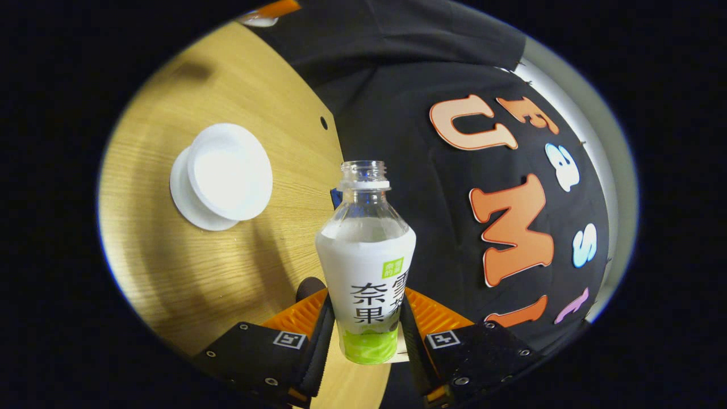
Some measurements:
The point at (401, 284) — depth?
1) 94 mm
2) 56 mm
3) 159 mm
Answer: 1
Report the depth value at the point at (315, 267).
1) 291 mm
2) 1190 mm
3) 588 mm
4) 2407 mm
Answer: 1
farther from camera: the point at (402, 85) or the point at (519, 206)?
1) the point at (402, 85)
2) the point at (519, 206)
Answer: 1
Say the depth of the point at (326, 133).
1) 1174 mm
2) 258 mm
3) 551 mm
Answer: 3
